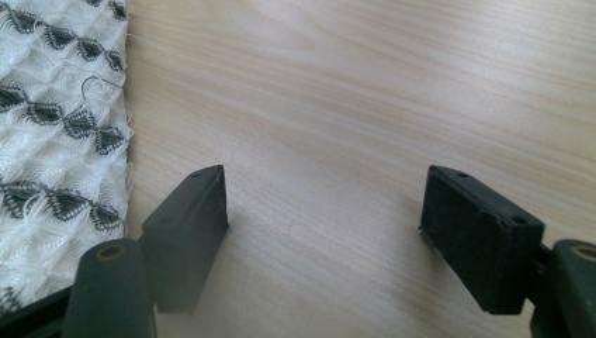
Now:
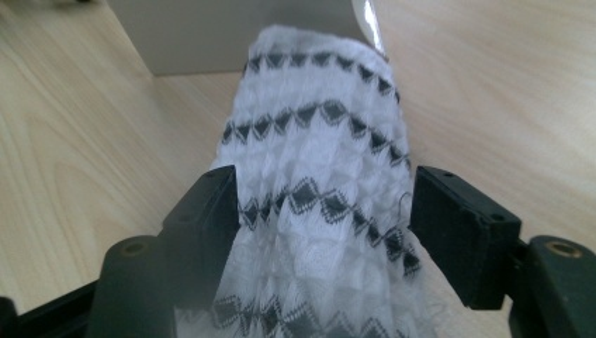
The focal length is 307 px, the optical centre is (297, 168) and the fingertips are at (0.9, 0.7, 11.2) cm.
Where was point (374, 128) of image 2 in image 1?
[57, 26]
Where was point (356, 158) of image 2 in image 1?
[19, 48]
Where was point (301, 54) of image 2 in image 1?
out of view
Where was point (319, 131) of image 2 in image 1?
out of view
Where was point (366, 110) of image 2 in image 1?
[50, 12]
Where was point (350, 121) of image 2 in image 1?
[13, 17]
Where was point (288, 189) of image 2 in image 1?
out of view
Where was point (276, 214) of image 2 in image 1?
out of view
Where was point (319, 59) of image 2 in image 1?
out of view
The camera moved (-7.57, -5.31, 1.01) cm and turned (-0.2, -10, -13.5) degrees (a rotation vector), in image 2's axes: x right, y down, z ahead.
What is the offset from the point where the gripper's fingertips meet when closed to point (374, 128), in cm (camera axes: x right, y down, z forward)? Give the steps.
Same point in image 1: (57, 26)
Lens distortion: small
With the camera's turn undone = (57, 26) rotated by (0.2, 10, 13.5) degrees = (167, -2)
Disparity in x = 167 − 374 = -207 px
Pixels from centre = 167 − 297 = -130 px
Depth = (focal length × move right − pixels from centre × move ahead) / disparity = (307 × (-7.57) − (-130) × 1.01) / (-207) = (-2323.99 − (-131.3)) / (-207) = -2192.69 / (-207) = 10.6 cm
Right of the camera = (x − centre x) × depth / focal length = (374 − 297) × 10.6 / 307 = 2.7 cm
Down from the camera = (y − centre y) × depth / focal length = (128 − 168) × 10.6 / 307 = -1.4 cm
From the fingertips = (right, down, depth) − fingertips = (2.7, -1.4, 10.6) − (0.9, 0.7, 11.2) = (1.8, -2.1, -0.6) cm
If I closed now, would that point be between the fingertips? no
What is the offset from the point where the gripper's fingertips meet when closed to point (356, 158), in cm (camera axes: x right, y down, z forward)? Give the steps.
Same point in image 1: (19, 48)
Lens distortion: small
With the camera's turn undone = (19, 48) rotated by (0.2, 10, 13.5) degrees = (133, 12)
Disparity in x = 133 − 356 = -223 px
Pixels from centre = 133 − 297 = -164 px
Depth = (focal length × move right − pixels from centre × move ahead) / disparity = (307 × (-7.57) − (-164) × 1.01) / (-223) = (-2323.99 − (-165.64)) / (-223) = -2158.35 / (-223) = 9.7 cm
Right of the camera = (x − centre x) × depth / focal length = (356 − 297) × 9.7 / 307 = 1.9 cm
Down from the camera = (y − centre y) × depth / focal length = (158 − 168) × 9.7 / 307 = -0.3 cm
From the fingertips = (right, down, depth) − fingertips = (1.9, -0.3, 9.7) − (0.9, 0.7, 11.2) = (1.0, -1.0, -1.5) cm
If I closed now, would that point be between the fingertips? maybe
